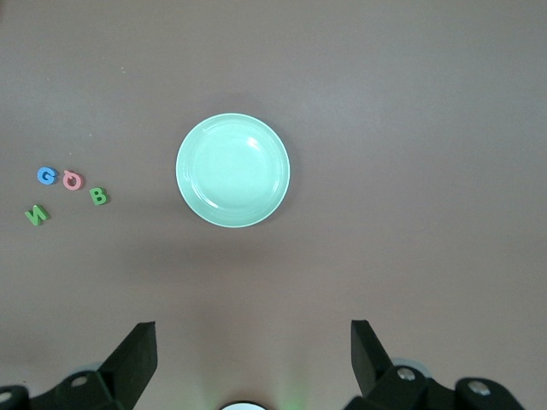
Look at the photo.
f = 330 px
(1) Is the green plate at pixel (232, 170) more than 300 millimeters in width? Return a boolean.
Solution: False
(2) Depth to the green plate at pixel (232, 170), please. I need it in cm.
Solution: ~60 centimeters
